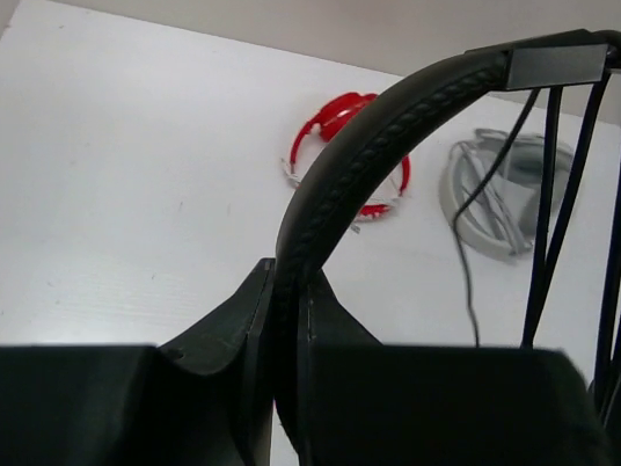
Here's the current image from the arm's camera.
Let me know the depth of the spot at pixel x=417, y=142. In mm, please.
The depth is 103 mm.

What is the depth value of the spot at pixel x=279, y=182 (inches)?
Depth: 25.9 in.

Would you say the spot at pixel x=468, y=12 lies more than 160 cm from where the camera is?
no

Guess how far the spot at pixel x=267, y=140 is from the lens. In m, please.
I'd say 0.682 m.

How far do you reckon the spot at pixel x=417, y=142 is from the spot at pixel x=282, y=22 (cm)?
Straight line: 68.9 cm.

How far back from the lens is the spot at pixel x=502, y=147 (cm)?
About 70.7 cm.

